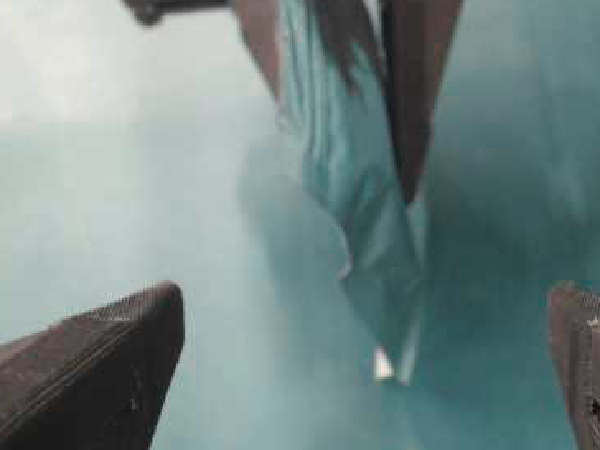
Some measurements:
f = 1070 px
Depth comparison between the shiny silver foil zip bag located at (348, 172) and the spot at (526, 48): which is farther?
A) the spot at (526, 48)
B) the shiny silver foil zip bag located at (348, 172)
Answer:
A) the spot at (526, 48)
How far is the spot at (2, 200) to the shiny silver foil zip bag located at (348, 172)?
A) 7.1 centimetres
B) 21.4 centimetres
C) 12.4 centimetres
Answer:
B) 21.4 centimetres
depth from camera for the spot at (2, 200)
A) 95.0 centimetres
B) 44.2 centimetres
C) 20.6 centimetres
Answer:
B) 44.2 centimetres
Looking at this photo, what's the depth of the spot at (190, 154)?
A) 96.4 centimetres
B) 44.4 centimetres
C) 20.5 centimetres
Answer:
B) 44.4 centimetres
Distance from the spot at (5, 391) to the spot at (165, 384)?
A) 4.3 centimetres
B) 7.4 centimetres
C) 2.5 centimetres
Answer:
A) 4.3 centimetres
